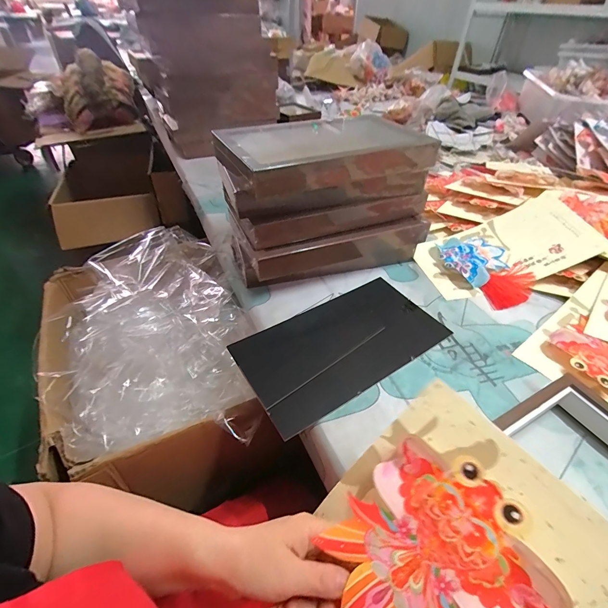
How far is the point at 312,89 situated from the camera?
1928 mm

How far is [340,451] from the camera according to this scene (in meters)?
0.41

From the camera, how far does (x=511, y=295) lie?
59.6cm

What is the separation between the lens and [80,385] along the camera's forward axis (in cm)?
56.7

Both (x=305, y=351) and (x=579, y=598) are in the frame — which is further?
(x=305, y=351)

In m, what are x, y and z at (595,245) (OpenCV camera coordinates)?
(0.540, -0.109, 0.596)

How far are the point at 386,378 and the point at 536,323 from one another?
312 millimetres

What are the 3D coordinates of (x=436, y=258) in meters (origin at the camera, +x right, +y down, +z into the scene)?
(0.277, -0.096, 0.671)

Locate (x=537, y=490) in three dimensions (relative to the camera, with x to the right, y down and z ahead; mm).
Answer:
(165, 132, 228)

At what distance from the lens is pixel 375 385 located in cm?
44.8

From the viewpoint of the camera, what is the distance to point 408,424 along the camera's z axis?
0.962ft

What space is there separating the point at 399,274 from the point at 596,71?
1.46 m

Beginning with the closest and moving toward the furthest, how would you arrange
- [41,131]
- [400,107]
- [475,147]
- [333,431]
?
[333,431], [475,147], [400,107], [41,131]

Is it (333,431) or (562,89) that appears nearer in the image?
(333,431)

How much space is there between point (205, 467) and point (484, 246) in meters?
0.67

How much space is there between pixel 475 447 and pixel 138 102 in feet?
7.53

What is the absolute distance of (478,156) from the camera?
3.810 feet

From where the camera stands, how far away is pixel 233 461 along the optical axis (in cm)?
54.7

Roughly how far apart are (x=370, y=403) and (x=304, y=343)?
13.5 cm

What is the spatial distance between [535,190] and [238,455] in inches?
35.41

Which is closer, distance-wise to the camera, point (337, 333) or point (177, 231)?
point (337, 333)

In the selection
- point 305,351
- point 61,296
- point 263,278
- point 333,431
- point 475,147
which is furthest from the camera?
point 475,147

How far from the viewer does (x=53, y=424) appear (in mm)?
502
